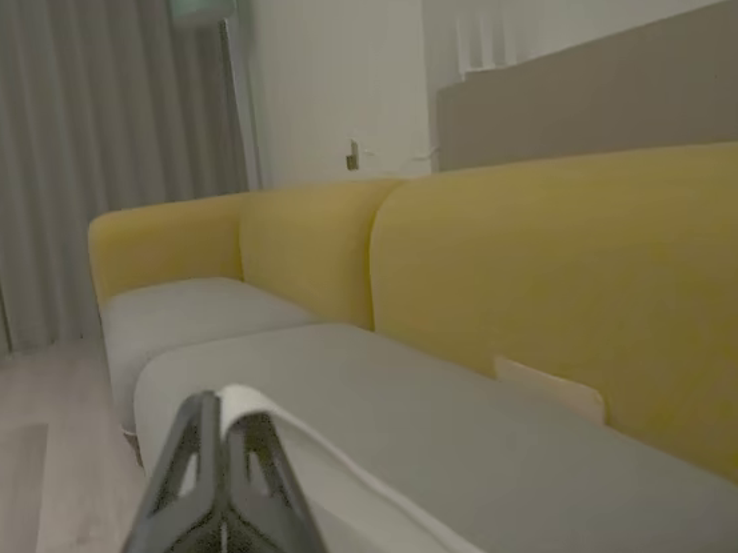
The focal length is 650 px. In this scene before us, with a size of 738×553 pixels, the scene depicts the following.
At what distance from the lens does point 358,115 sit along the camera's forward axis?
7.570 ft

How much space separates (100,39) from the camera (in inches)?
130.58

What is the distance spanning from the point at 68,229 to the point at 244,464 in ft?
11.80

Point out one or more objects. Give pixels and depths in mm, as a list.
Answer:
- small pale tag (549, 389): 1079 mm
- sofa (699, 287): 844 mm

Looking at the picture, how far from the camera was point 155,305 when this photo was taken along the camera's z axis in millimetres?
2093

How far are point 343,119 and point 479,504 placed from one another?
1933 millimetres

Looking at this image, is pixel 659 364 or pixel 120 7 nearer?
pixel 659 364

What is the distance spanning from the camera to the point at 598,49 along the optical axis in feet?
4.53

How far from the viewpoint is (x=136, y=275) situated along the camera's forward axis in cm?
266.6

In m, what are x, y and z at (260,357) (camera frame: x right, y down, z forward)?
(-0.215, 0.162, 1.298)

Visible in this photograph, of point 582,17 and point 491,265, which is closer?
point 491,265

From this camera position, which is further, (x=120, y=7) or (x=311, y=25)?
(x=120, y=7)

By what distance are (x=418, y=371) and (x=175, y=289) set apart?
4.826ft

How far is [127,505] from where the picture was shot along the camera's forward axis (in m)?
1.43

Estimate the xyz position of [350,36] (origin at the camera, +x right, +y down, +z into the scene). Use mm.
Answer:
(-74, -785, 2284)

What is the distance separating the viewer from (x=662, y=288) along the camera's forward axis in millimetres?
893

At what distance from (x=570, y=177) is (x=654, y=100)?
0.29m

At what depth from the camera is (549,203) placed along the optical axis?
3.606 ft
